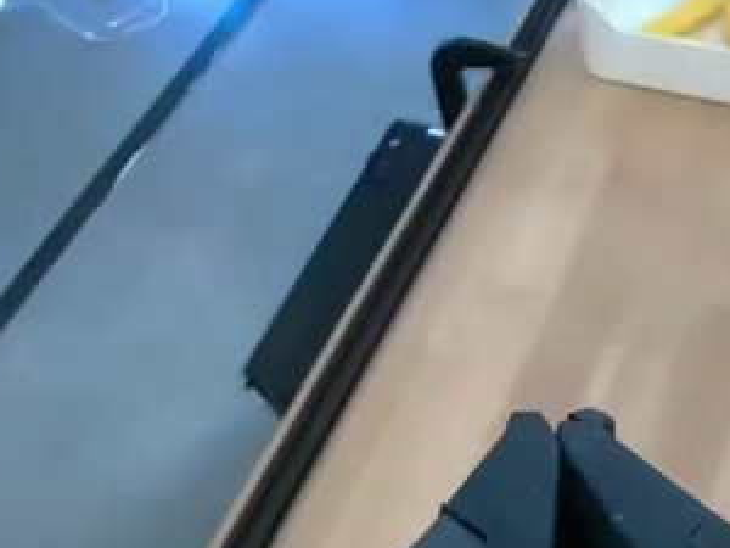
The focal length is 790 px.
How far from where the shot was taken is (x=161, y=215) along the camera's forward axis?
1932 millimetres

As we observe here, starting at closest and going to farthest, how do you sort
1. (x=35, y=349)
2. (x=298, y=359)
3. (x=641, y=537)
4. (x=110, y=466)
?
1. (x=641, y=537)
2. (x=298, y=359)
3. (x=110, y=466)
4. (x=35, y=349)

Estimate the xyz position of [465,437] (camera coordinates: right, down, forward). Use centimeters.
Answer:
(6.6, 10.6, 50.3)

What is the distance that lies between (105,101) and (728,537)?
2341 mm

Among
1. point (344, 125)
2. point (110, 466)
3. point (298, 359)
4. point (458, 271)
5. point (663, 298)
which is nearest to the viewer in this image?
point (663, 298)

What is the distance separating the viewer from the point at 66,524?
58.58 inches

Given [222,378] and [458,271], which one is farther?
[222,378]

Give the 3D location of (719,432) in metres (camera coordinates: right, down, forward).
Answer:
(0.221, 0.098, 0.462)

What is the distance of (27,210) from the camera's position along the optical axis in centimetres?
205.4

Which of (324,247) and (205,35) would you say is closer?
(324,247)

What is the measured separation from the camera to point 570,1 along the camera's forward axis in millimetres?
736

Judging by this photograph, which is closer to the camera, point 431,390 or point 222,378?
point 431,390

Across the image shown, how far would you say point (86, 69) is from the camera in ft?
7.73

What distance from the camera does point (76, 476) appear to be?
5.073ft

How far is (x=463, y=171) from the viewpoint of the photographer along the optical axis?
0.63 meters

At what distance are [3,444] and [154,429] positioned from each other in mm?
313

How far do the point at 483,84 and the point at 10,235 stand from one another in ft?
5.37

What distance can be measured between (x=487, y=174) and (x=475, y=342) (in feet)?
0.51

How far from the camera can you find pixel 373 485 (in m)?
0.50

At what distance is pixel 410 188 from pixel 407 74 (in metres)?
1.00

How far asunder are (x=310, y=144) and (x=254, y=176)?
156 millimetres

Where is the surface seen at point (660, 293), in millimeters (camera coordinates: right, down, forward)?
(207, 13, 531)

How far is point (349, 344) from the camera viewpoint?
55.3cm
